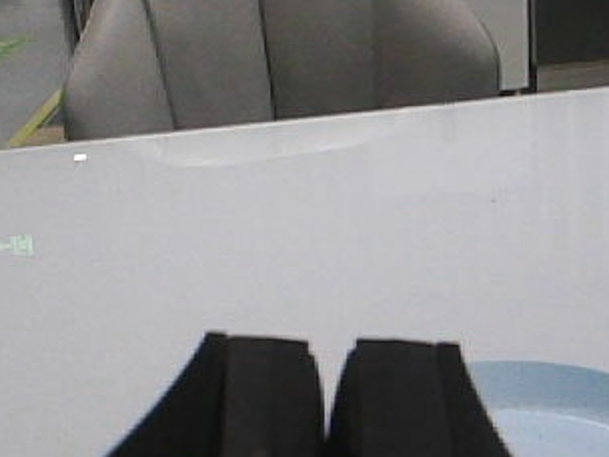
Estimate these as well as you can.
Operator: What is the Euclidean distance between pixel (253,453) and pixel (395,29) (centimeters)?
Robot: 105.4 cm
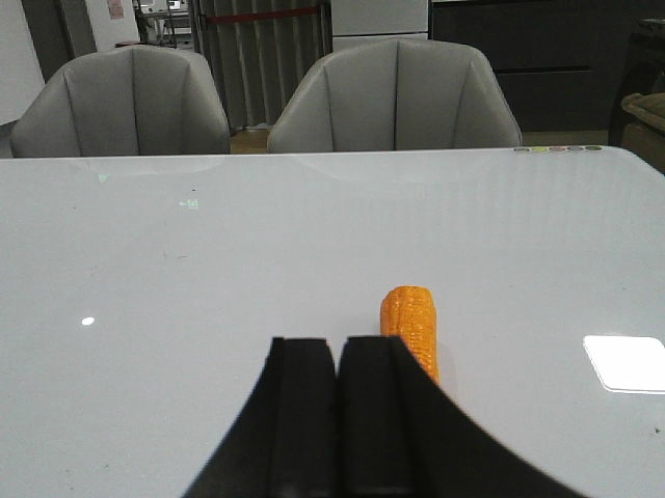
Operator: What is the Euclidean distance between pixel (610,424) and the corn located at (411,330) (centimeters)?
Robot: 13.6 cm
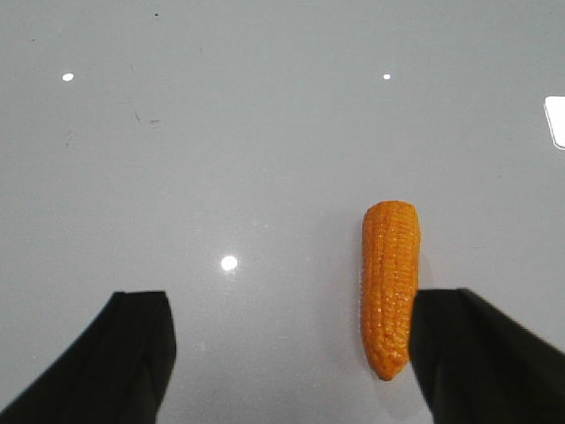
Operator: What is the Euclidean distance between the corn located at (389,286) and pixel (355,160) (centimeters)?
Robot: 16.4 cm
